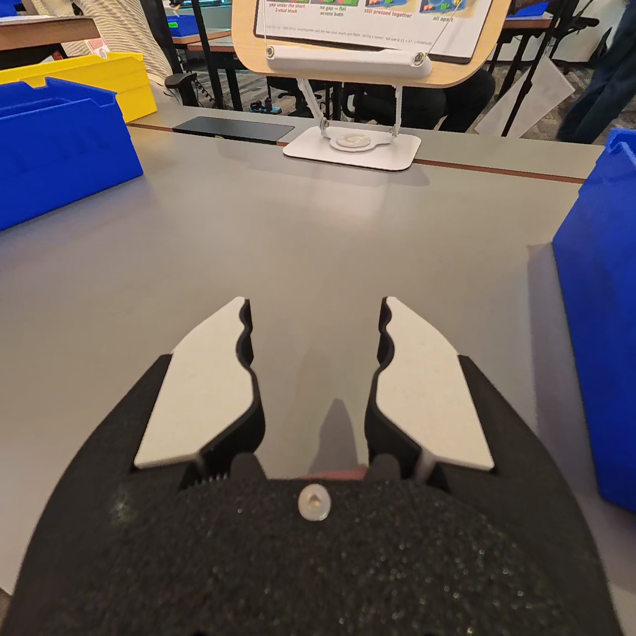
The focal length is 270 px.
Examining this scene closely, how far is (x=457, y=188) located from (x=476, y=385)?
40.0 cm

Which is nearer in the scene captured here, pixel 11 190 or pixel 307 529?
pixel 307 529

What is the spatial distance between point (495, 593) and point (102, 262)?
0.376 meters

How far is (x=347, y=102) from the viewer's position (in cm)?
164.0

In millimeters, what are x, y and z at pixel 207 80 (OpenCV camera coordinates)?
(-1561, -3348, 3770)

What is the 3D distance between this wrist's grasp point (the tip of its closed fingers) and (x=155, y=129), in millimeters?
686

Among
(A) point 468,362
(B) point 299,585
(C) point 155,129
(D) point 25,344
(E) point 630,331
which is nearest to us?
(B) point 299,585

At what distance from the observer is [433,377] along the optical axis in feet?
0.265

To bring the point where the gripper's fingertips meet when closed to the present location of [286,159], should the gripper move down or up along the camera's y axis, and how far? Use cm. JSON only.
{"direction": "up", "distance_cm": 26.6}

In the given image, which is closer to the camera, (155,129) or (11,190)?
(11,190)

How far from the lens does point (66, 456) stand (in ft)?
0.551

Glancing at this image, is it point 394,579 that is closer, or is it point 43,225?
point 394,579

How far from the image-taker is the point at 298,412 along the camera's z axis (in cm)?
18.3

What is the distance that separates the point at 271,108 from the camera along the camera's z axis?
286.6 centimetres

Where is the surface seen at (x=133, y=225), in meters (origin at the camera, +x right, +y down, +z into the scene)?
(-0.233, -0.117, 0.338)

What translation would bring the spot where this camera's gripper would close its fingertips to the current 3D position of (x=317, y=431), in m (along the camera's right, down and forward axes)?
(0.000, 0.084, 0.032)

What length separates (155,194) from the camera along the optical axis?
0.389 m

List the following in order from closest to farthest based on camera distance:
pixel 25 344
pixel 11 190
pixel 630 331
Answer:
pixel 630 331
pixel 25 344
pixel 11 190

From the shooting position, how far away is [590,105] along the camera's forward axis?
1847 mm

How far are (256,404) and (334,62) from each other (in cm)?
42.8

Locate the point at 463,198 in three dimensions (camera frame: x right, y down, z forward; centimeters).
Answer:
(19.8, -16.2, 36.3)

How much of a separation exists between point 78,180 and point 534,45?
5.896 m

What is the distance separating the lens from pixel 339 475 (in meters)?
0.159

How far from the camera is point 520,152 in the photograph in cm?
45.9

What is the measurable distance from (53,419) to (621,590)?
13.18 inches

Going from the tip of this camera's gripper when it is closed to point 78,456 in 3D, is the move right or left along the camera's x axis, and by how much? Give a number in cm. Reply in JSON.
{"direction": "left", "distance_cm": 5.3}

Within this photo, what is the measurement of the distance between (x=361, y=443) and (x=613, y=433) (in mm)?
138
